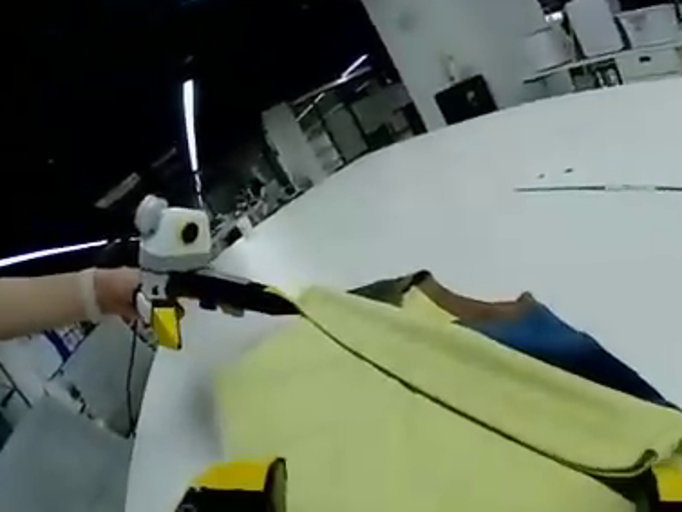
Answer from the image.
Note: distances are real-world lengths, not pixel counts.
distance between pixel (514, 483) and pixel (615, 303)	12.6 cm
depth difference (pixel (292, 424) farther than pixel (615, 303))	6.7 cm
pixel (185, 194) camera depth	582.7 cm
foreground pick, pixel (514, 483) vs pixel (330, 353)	pixel (514, 483)
